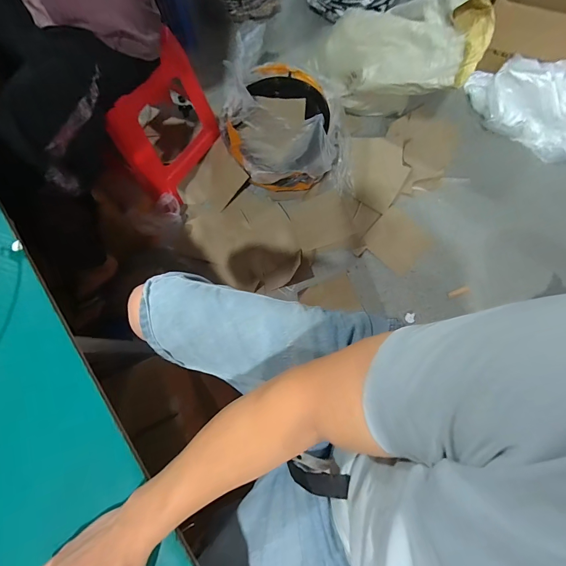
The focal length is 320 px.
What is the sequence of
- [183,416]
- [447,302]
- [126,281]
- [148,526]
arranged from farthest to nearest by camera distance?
1. [447,302]
2. [126,281]
3. [183,416]
4. [148,526]

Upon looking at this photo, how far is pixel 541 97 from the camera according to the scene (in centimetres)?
110.1

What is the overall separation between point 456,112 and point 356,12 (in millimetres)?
501

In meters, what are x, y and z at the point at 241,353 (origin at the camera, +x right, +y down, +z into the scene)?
(-0.059, 0.099, 0.456)

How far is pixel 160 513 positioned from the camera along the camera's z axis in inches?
13.40

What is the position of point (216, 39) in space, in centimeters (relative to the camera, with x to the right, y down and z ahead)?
(-27.5, -100.7, 134.2)

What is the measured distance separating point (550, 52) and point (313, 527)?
5.014 feet

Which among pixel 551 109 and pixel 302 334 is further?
pixel 551 109

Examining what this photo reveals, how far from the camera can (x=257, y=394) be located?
331mm

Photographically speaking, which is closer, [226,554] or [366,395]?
[366,395]

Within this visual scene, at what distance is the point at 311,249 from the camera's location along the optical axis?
1.153 meters

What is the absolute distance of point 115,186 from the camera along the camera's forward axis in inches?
41.00

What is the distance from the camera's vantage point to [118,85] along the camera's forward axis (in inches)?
27.22

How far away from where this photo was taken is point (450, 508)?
0.167 meters

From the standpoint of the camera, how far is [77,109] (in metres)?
0.638

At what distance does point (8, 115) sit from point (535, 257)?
152.1 centimetres

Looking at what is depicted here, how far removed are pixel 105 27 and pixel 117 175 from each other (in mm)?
495

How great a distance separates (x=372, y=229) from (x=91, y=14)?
0.949 metres

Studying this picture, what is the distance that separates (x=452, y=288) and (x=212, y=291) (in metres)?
0.985

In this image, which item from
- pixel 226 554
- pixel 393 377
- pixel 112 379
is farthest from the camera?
pixel 112 379

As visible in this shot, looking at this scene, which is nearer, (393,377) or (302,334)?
(393,377)

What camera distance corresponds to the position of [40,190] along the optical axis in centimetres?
78.0

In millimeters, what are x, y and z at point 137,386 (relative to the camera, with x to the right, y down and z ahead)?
(-265, 188, 590)
